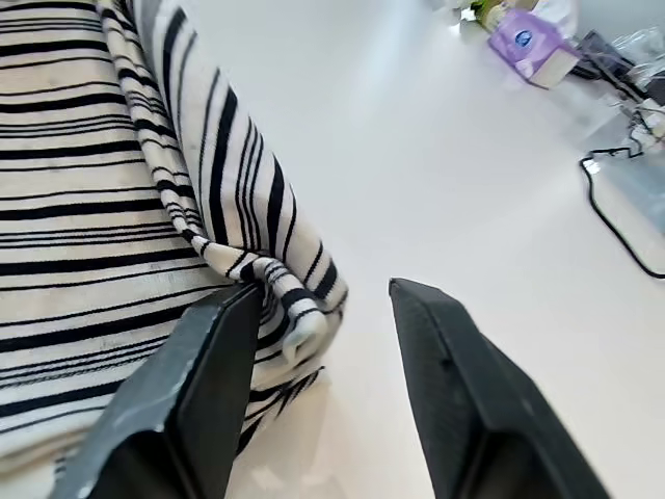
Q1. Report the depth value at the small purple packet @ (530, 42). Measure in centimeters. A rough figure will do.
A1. About 55cm from the camera.

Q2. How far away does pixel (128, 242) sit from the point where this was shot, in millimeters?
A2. Estimated at 109mm.

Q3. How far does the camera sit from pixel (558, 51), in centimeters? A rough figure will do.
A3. I'd say 53cm.

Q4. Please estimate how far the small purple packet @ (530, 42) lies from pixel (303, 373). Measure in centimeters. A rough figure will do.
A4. About 72cm, straight-line.

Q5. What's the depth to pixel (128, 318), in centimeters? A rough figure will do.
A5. Roughly 10cm.

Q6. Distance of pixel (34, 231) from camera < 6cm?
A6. no

